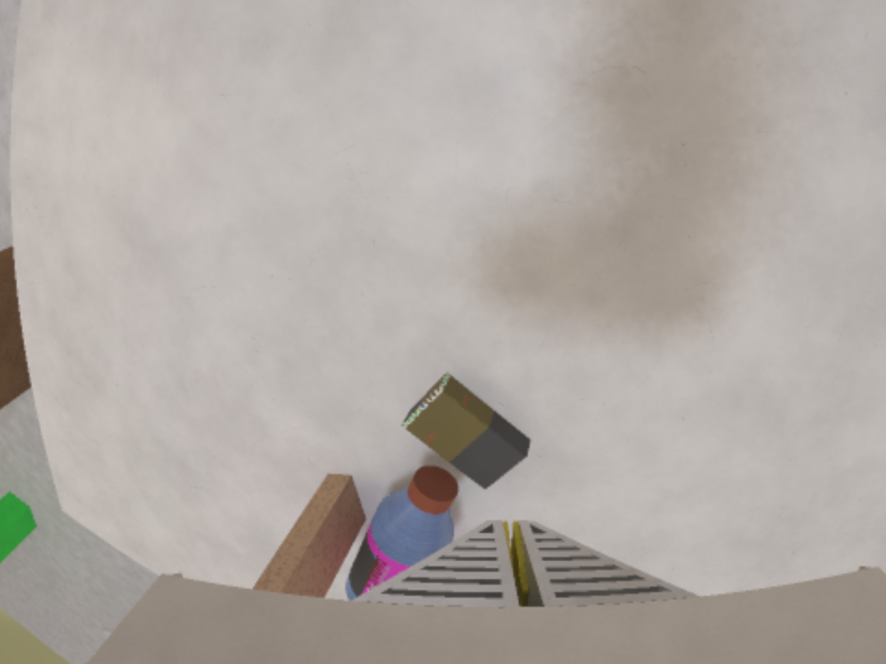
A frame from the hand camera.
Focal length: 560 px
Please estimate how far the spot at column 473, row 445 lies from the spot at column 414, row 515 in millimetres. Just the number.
60
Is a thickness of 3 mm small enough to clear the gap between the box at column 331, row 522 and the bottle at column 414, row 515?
yes
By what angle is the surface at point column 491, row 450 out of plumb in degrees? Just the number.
90
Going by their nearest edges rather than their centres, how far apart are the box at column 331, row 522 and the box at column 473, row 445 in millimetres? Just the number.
81
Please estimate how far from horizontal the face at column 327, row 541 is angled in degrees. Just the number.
90
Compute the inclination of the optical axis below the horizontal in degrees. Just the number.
60
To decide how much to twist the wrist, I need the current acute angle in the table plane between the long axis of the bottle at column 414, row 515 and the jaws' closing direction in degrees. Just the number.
69
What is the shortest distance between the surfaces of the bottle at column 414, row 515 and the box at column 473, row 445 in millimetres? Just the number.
8
